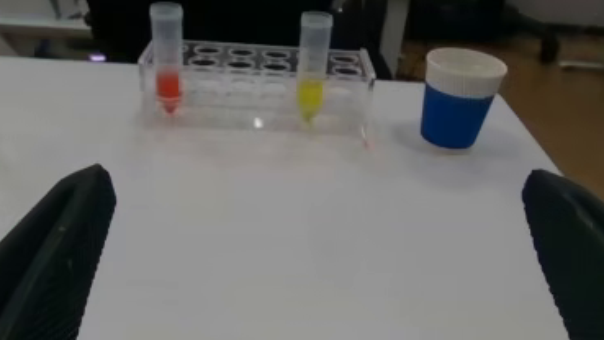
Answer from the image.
Range to the surface at column 324, row 263? Answer in millimeters. Leave out the unit.
Answer: 408
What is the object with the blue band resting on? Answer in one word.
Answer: Table
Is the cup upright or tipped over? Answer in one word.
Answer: Upright
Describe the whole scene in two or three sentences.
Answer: A clear rack stands on a white tabletop and holds two tubes, one with red contents and one with yellow. A blue and white cup stands to the right of the rack. Two dark gripper fingers show at the left and right edges of the photo.
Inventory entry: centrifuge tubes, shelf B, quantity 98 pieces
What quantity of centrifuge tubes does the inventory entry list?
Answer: The entry lists 98 pieces.
From where the camera is, is the surface at column 226, row 92 the more distant one compared to the surface at column 179, row 254?
Answer: Yes.
How far off is the point at column 300, row 236 from whoever took this picture? Answer in millimeters. Leave out the unit.
Answer: 433
